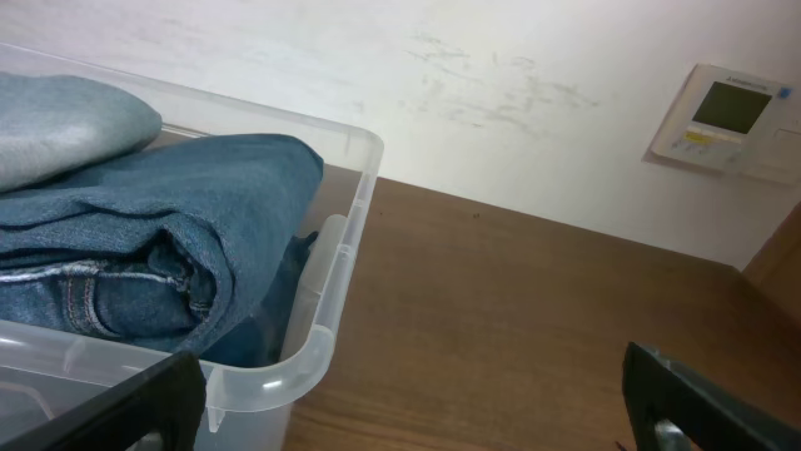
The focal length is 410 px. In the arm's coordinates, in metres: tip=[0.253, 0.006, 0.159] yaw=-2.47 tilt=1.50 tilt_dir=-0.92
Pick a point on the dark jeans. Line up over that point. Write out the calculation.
Dark jeans: at (149, 238)
Going straight down, the gripper lands: below the image
Gap right in the image ~ -0.095 m
Gap up in the image ~ 0.073 m
Image right, in the arm's axes = (cos(yaw), sin(yaw)) = (cos(-2.47), sin(-2.47)) = (-0.783, -0.622)
Image up, in the arm's axes = (-sin(yaw), cos(yaw)) = (0.622, -0.783)
Move = gap right * image right + gap up * image up = -0.095 * (-0.783, -0.622) + 0.073 * (0.622, -0.783) = (0.120, 0.002) m
Goal = tip + move = (0.253, 0.006) + (0.120, 0.002) = (0.373, 0.008) m
Distance to move = sqrt(0.120**2 + 0.002**2) = 0.120 m
Lined up to begin with (within 0.02 m)? 0.120 >= 0.02, so no
